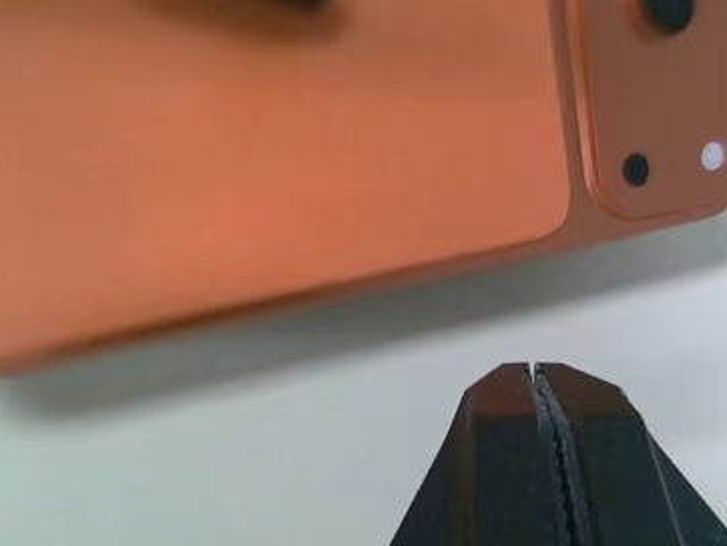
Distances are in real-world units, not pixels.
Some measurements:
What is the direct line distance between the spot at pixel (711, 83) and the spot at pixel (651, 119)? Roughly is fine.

2 cm or so.

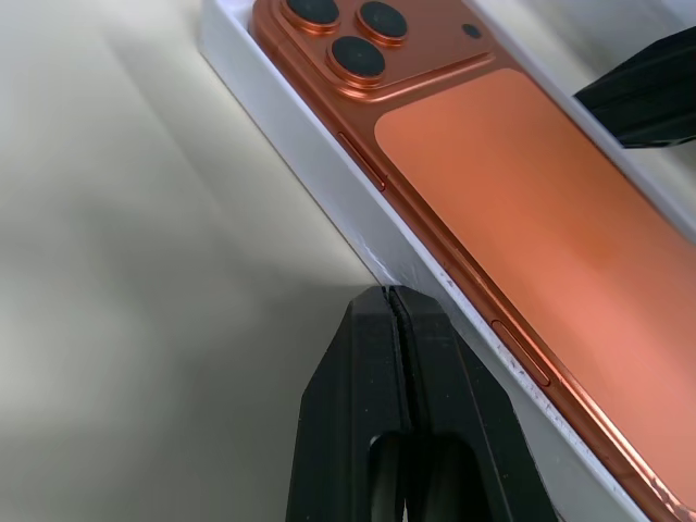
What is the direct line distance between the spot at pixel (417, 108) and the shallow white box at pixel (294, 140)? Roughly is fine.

3 cm or so.

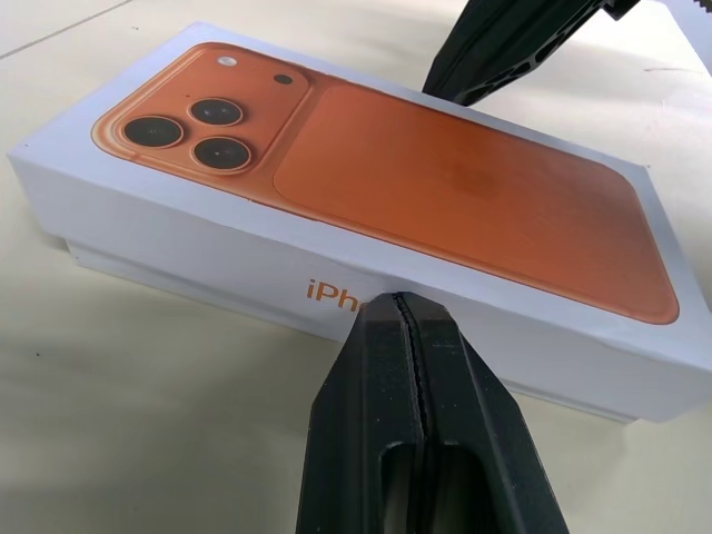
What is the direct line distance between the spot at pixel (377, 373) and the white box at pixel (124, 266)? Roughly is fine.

9 cm or so.

